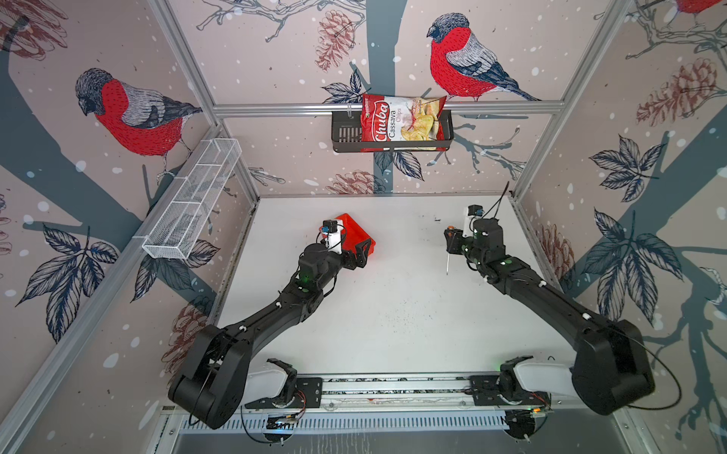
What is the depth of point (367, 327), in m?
0.863
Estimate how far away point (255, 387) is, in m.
0.532
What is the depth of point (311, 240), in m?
1.084
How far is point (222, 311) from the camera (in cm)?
90.9
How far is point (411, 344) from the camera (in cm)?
83.5
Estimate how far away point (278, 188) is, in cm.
124.1
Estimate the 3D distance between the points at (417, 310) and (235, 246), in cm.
76.4
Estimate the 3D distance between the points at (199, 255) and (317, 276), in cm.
50.1
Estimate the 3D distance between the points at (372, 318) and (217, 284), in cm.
57.8
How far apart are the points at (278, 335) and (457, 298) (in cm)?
61.1
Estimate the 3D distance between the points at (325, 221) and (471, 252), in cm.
38.8
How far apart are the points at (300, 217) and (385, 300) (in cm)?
50.1
